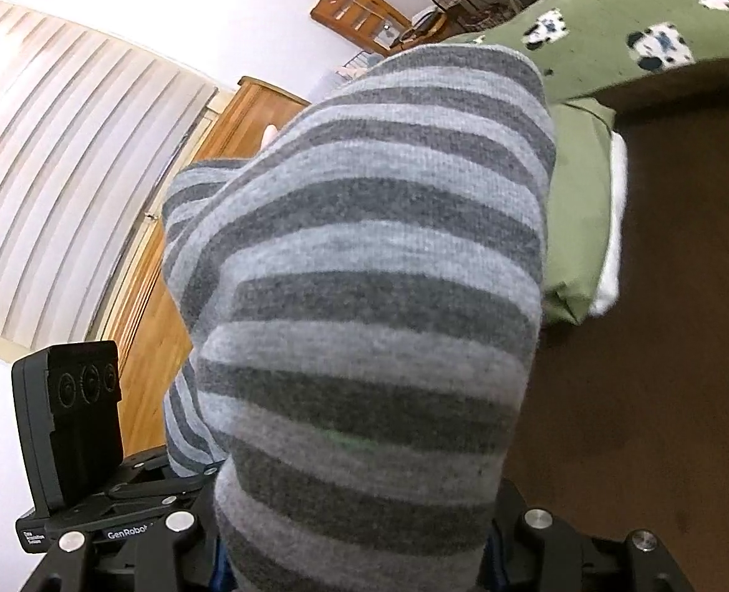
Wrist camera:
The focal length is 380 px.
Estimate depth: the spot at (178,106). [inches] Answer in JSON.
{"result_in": 45.1}

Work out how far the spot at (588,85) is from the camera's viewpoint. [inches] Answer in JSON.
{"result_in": 17.3}

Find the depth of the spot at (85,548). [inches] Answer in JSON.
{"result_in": 2.1}

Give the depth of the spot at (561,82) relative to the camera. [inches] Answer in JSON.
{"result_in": 18.7}

